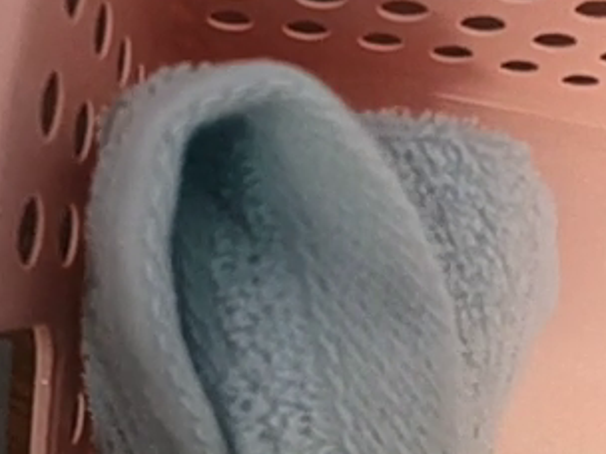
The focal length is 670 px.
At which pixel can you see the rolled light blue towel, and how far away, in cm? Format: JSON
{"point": [315, 315], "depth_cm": 7.4}
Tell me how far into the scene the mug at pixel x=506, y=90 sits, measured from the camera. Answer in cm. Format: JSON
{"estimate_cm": null}
